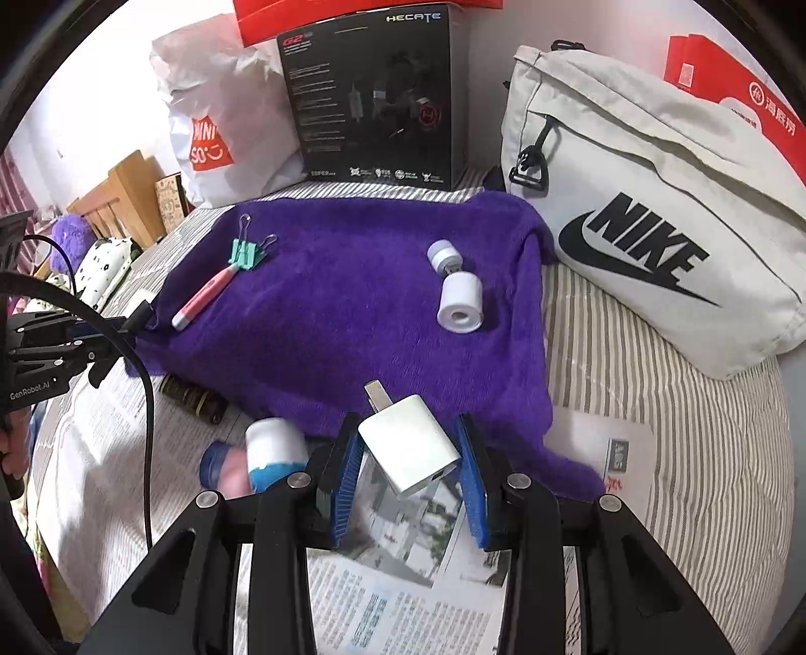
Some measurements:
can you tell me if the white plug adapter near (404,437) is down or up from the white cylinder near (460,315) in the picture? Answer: down
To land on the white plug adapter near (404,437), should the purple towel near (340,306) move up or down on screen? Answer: down
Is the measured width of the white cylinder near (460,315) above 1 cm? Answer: yes
